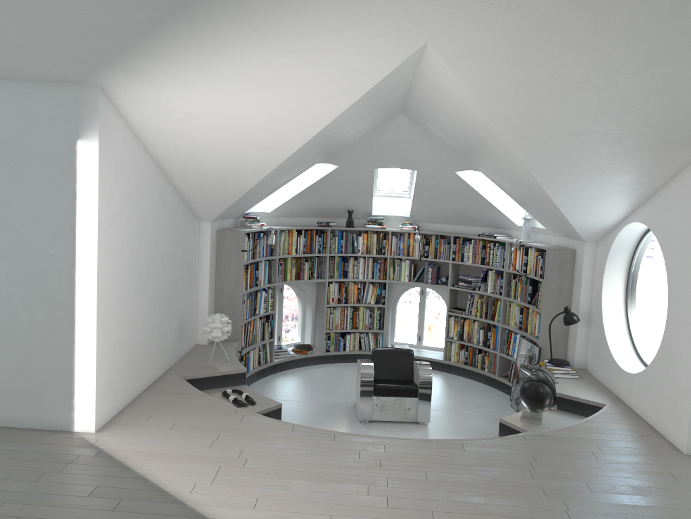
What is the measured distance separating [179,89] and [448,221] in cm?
548

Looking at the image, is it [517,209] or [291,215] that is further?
[291,215]

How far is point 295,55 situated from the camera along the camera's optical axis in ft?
12.6

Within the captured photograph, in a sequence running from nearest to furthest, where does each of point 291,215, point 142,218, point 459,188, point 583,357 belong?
point 142,218 → point 583,357 → point 459,188 → point 291,215

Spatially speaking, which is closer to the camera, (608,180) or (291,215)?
(608,180)

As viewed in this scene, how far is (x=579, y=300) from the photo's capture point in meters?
6.93

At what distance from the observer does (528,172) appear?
17.3 feet

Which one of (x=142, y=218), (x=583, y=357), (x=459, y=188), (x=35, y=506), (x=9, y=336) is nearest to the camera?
(x=35, y=506)

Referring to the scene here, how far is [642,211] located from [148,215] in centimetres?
463

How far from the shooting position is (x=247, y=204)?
738cm

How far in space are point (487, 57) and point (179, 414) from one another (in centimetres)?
368

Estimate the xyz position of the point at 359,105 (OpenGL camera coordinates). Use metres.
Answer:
(0.11, 1.05, -4.59)

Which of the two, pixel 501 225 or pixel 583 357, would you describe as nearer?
pixel 583 357

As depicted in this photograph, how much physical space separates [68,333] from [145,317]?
3.27 ft

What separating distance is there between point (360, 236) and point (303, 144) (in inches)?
163

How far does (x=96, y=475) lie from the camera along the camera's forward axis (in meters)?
3.93

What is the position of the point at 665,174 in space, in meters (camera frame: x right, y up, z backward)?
(2.73, 0.57, -5.10)

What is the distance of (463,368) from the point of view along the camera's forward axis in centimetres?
867

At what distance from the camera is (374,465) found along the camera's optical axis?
428cm

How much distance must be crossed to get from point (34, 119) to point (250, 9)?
2004 mm

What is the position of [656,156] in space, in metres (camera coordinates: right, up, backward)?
(2.50, 0.68, -4.80)

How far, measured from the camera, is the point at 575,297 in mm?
7069

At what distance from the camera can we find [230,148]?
517 centimetres
